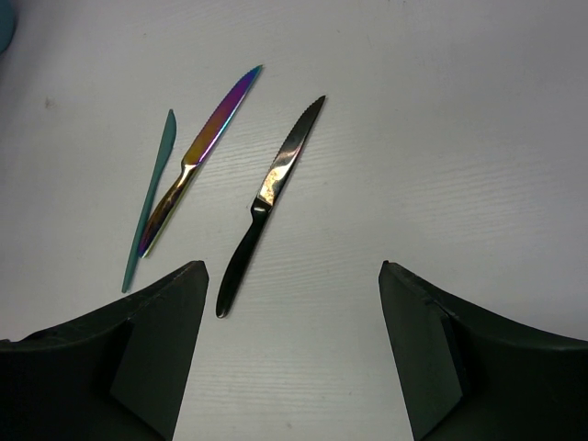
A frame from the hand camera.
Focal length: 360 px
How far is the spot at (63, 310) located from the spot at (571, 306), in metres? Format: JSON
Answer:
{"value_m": 0.466}
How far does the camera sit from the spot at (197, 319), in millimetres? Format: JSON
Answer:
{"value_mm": 136}
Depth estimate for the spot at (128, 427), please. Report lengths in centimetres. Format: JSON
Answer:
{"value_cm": 8.1}
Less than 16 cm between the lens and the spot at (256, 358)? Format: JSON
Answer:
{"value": false}
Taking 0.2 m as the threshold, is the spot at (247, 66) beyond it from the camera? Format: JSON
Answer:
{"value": true}
